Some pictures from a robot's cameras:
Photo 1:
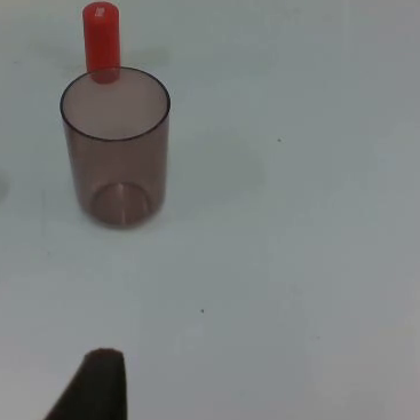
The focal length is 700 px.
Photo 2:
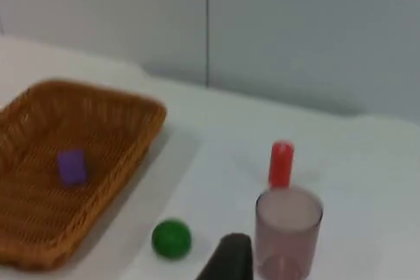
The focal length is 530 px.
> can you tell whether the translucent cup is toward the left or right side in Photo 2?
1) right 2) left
1
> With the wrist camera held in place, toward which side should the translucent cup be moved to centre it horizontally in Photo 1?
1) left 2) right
2
